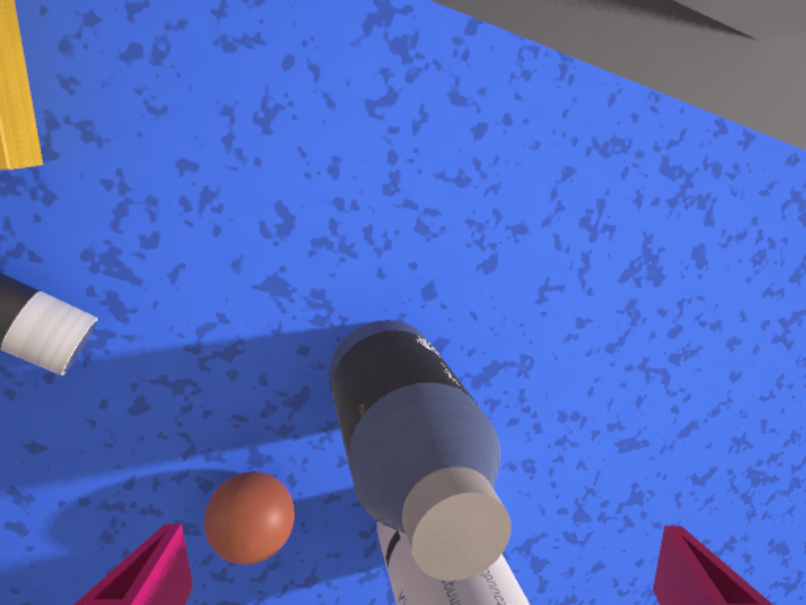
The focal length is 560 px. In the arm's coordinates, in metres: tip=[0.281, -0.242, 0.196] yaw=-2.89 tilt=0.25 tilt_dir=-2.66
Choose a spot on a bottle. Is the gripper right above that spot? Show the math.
Bottle: pixel (419, 449)
Where the gripper would land: (340, 330)
Offset right in the image ≈ 0.014 m
Offset up in the image ≈ -0.007 m
Image right, in the arm's axes = (cos(yaw), sin(yaw)) = (cos(-2.89), sin(-2.89)) = (-0.969, -0.249)
Image up, in the arm's axes = (-sin(yaw), cos(yaw)) = (0.249, -0.969)
Move = offset right × image right + offset up × image up = 0.014 × (-0.969, -0.249) + (-0.007) × (0.249, -0.969) = (-0.015, 0.003) m
New position = tip + move = (0.281, -0.242) + (-0.015, 0.003) = (0.266, -0.239) m
Distance to move = √((-0.015)² + 0.003²) = 0.015 m
Lined up (within 0.02 m)? 0.015 < 0.02, so yes
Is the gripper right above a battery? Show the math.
Battery: pixel (41, 326)
Where the gripper would land: (340, 330)
Offset right in the image ≈ -0.114 m
Offset up in the image ≈ 0.020 m
Image right, in the arm's axes = (cos(yaw), sin(yaw)) = (cos(-2.89), sin(-2.89)) = (-0.969, -0.249)
Image up, in the arm's axes = (-sin(yaw), cos(yaw)) = (0.249, -0.969)
Move = offset right × image right + offset up × image up = -0.114 × (-0.969, -0.249) + 0.020 × (0.249, -0.969) = (0.115, 0.009) m
New position = tip + move = (0.281, -0.242) + (0.115, 0.009) = (0.396, -0.233) m
Distance to move = √(0.115² + 0.009²) = 0.115 m
Lined up (within 0.02 m)? 0.115 ≥ 0.02, so no
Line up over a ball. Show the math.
Ball: pixel (249, 517)
Where the gripper would land: (340, 330)
Offset right in the image ≈ -0.045 m
Offset up in the image ≈ -0.068 m
Image right, in the arm's axes = (cos(yaw), sin(yaw)) = (cos(-2.89), sin(-2.89)) = (-0.969, -0.249)
Image up, in the arm's axes = (-sin(yaw), cos(yaw)) = (0.249, -0.969)
Move = offset right × image right + offset up × image up = -0.045 × (-0.969, -0.249) + (-0.068) × (0.249, -0.969) = (0.027, 0.077) m
New position = tip + move = (0.281, -0.242) + (0.027, 0.077) = (0.308, -0.165) m
Distance to move = √(0.027² + 0.077²) = 0.082 m
Lined up to begin with (within 0.02 m)? 0.082 ≥ 0.02, so no
